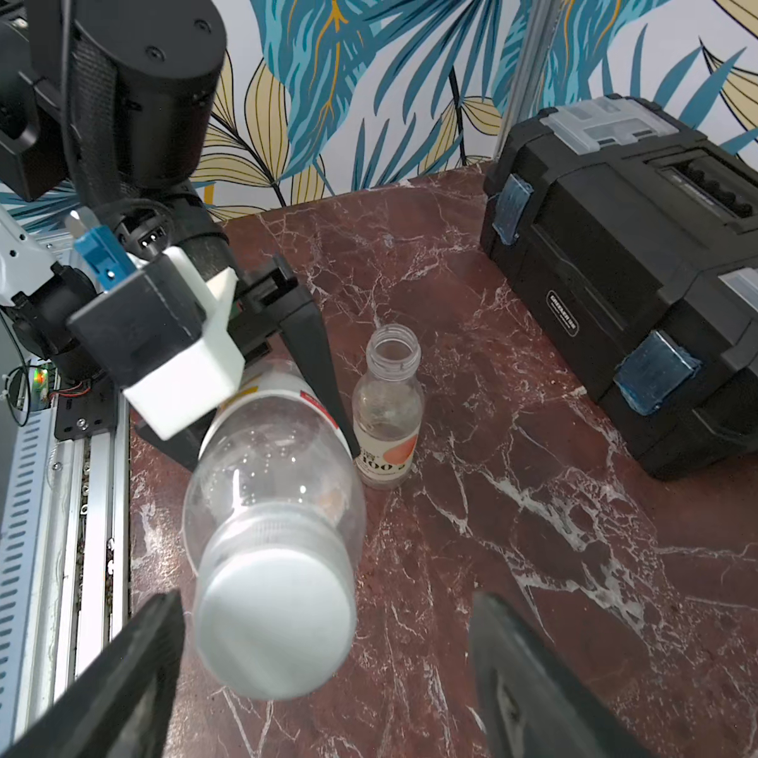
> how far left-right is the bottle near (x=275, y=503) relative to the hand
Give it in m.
left: 0.012 meters
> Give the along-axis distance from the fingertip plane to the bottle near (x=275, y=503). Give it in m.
approximately 0.021 meters
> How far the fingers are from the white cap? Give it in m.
approximately 0.011 meters
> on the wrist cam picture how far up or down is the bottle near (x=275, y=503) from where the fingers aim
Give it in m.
up: 0.011 meters
